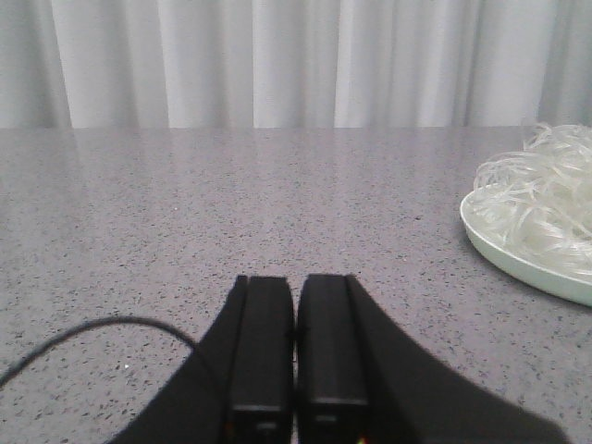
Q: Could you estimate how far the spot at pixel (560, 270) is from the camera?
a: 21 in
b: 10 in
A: b
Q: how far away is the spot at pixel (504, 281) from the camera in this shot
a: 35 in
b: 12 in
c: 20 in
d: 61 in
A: b
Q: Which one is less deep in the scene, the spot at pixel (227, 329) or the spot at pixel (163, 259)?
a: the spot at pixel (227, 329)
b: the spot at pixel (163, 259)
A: a
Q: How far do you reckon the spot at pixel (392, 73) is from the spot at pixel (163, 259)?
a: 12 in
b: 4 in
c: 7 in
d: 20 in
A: d
